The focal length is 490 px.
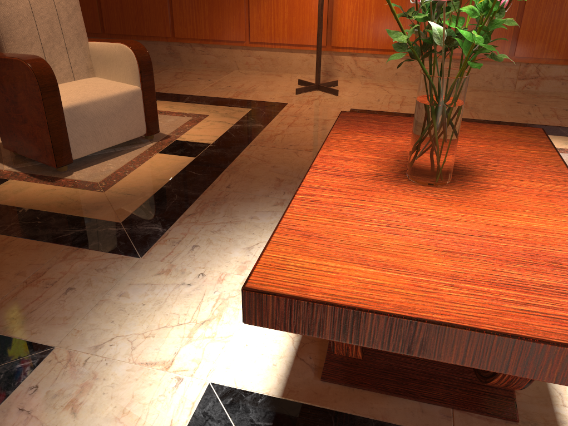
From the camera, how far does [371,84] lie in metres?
4.48

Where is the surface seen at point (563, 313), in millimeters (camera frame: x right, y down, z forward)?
(478, 172, 851)

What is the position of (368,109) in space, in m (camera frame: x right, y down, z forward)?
(0.65, -0.80, 3.77)

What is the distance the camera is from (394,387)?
1.38 meters

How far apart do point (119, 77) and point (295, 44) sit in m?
2.18

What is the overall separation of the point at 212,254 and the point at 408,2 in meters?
3.31

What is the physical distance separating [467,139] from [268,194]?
1084mm

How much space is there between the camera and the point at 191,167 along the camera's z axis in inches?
108

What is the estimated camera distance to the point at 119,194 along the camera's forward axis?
2425 mm

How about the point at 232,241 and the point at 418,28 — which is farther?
the point at 232,241

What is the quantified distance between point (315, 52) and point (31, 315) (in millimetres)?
3742

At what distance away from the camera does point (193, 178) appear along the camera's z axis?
2.60 m

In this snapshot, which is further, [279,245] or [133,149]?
[133,149]

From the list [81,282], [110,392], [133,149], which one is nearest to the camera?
[110,392]

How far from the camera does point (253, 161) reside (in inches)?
111

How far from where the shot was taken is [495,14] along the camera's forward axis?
1.15 m

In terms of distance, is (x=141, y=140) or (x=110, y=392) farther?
(x=141, y=140)

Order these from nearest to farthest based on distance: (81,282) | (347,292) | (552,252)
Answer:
(347,292) < (552,252) < (81,282)

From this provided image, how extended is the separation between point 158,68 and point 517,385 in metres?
4.67

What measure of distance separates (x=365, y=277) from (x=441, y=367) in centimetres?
64

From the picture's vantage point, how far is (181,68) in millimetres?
4994

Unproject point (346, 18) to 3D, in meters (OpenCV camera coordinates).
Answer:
(0.57, -1.77, 4.41)

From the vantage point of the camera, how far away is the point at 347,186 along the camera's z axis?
4.23ft
